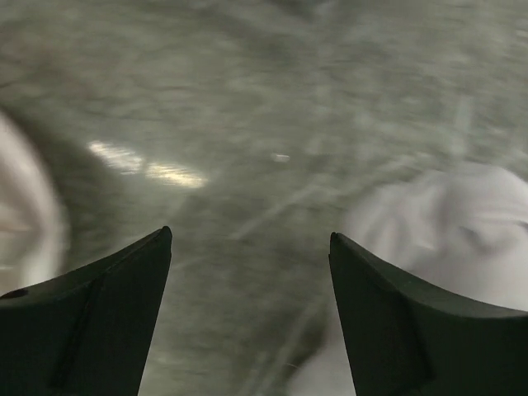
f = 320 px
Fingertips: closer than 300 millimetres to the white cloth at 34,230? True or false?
True.
